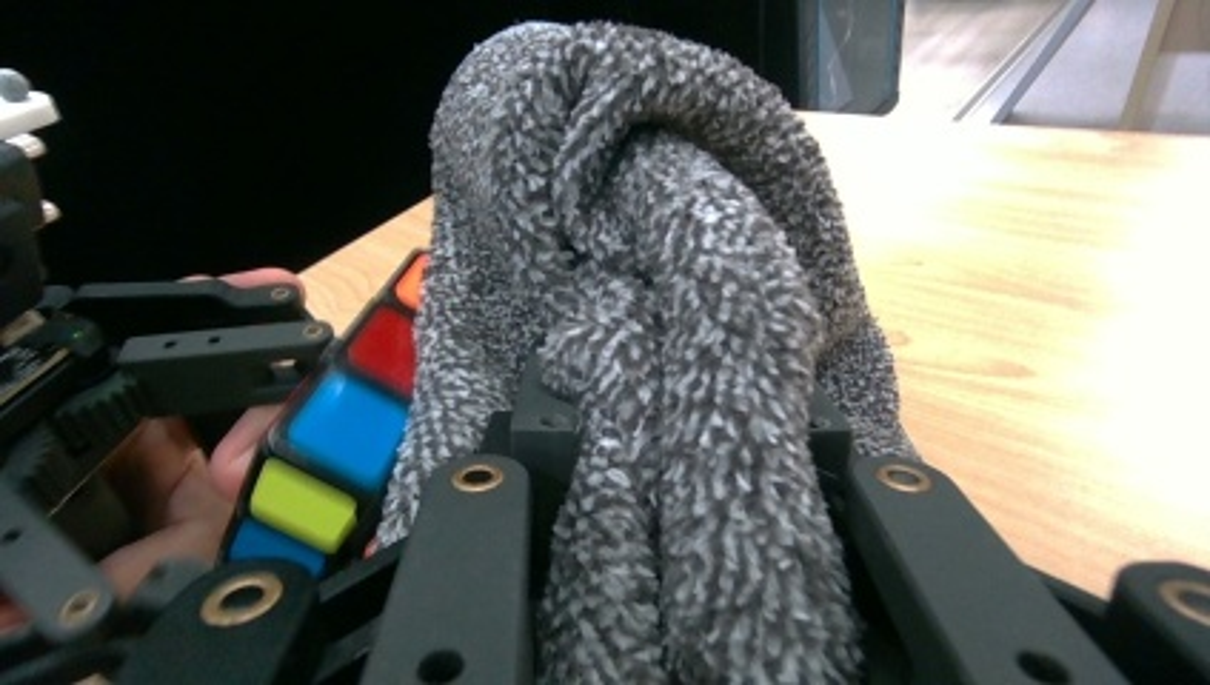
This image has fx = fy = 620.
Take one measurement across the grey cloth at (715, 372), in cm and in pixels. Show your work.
Physical span ≈ 9.0 cm
Edge pixels: (417, 330), (898, 398)
Span in the image = √((898 − 417)² + (398 − 330)²) = 486 px
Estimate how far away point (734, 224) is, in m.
0.079
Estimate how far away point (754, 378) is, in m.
0.071
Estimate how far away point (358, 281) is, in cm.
46.5
